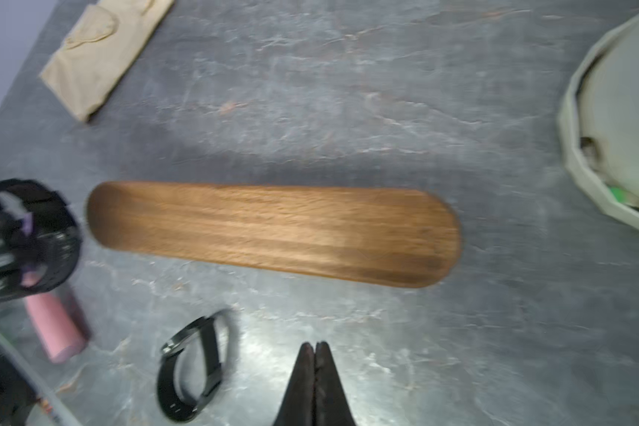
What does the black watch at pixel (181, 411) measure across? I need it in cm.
5.6 centimeters wide.
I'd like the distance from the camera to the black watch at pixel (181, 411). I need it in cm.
Estimated at 21.8 centimeters.
